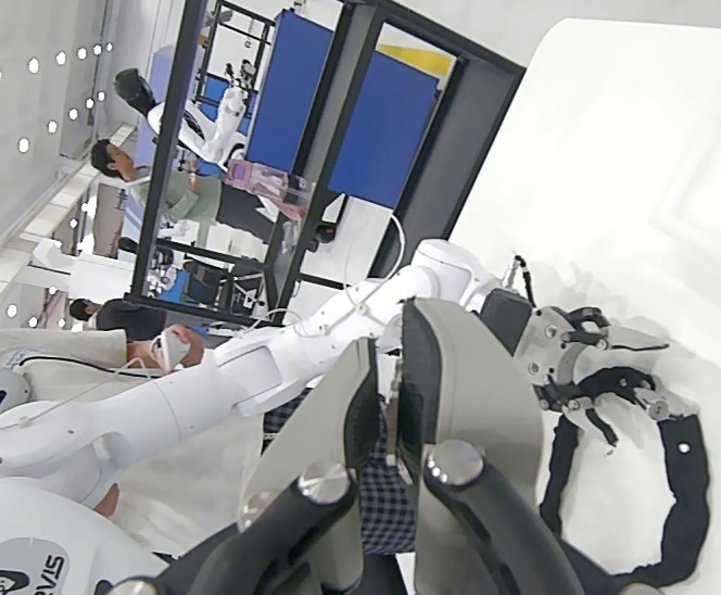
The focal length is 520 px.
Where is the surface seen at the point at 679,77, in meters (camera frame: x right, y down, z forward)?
(0.320, -0.225, 0.507)

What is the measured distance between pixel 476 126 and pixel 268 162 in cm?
96.7

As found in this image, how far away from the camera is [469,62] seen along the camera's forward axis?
1333mm

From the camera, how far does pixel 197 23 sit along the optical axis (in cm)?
99.5

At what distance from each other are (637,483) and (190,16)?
1031mm

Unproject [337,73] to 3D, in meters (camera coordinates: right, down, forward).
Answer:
(-0.058, -0.504, 1.219)

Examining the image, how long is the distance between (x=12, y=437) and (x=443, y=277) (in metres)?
0.470

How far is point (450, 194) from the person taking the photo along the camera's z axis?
1265 millimetres

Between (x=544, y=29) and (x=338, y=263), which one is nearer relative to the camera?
(x=544, y=29)

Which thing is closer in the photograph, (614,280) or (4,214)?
(614,280)

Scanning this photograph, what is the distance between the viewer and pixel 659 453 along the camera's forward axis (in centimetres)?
43.2

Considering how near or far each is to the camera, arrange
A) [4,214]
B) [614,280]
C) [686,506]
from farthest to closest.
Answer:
[4,214] → [614,280] → [686,506]

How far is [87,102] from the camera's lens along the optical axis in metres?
6.109

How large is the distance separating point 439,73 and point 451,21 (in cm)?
33.7

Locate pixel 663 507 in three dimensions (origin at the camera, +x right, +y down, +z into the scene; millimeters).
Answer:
(262, 183, 413)

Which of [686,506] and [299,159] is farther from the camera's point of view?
[299,159]

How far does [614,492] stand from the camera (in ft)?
1.526

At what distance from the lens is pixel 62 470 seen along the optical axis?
1.815ft

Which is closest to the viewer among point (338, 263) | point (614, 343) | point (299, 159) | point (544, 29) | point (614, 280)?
point (614, 343)

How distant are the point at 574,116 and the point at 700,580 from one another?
0.541m

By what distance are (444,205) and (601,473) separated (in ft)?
2.918

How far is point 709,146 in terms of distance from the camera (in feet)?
1.383

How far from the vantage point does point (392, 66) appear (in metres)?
2.011
